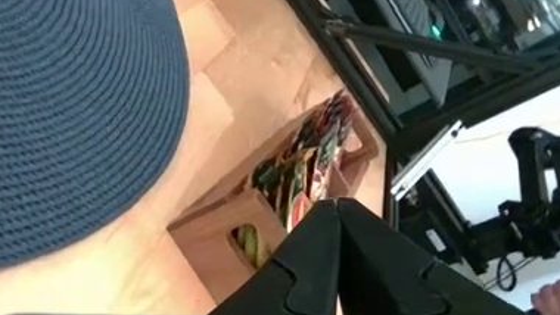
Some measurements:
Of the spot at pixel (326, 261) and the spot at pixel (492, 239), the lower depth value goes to the spot at pixel (326, 261).
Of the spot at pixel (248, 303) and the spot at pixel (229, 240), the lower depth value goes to the spot at pixel (248, 303).
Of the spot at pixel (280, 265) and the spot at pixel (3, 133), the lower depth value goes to the spot at pixel (280, 265).
